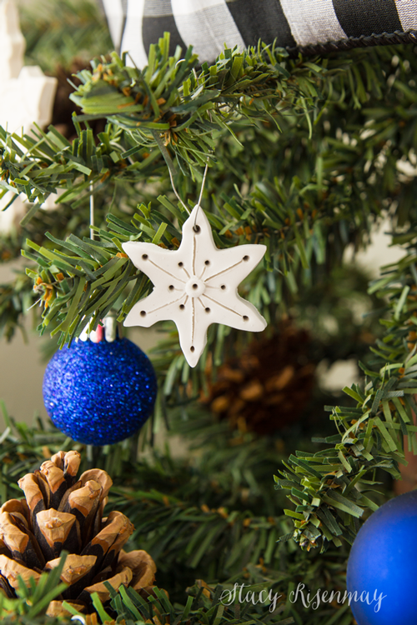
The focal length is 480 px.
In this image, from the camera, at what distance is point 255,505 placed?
41cm

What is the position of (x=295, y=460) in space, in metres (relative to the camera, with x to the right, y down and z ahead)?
(0.04, 0.07, 0.23)

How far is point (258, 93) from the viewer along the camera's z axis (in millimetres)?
232

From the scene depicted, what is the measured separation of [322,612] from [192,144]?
0.88 ft

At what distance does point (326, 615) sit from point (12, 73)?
45cm

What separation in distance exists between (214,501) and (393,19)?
0.34 meters

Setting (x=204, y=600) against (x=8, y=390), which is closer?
(x=204, y=600)

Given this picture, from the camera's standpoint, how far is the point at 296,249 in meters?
0.35

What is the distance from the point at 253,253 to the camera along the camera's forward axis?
0.24 m

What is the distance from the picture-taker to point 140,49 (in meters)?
0.31

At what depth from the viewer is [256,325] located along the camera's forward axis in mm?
250

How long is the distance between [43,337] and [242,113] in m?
0.45

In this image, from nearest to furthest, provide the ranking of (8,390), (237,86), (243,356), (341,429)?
(237,86) < (341,429) < (243,356) < (8,390)

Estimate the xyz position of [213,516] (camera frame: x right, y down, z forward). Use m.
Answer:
(0.00, 0.14, 0.33)

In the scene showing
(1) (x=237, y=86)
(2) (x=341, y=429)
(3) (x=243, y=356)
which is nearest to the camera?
(1) (x=237, y=86)

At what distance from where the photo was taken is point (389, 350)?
29cm

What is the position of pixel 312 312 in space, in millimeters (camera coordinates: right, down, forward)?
(144, -1, 659)

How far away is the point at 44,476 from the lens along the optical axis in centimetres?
24

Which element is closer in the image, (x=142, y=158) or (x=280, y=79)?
(x=280, y=79)

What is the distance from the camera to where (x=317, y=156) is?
35 centimetres

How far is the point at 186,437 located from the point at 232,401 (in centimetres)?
7

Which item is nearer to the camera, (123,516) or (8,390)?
(123,516)

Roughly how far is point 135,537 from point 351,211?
26 centimetres
